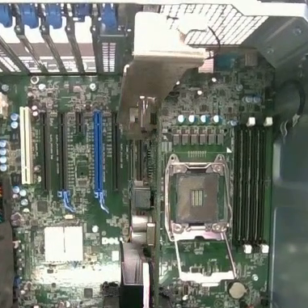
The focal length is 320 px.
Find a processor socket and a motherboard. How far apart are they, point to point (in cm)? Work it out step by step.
Processor socket: at (198, 198), depth ≈ 38.0 cm
Motherboard: at (74, 243), depth ≈ 37.2 cm
Offset across the image ≈ 15.6 cm
Depth offset = 38.0 - 37.2 = 0.8 cm
Distance = √(offset across the image² + depth offset²) = √(15.6² + 0.8²) = 15.6 cm
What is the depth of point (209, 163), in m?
0.374
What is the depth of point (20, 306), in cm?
38.6
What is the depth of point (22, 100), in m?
0.364
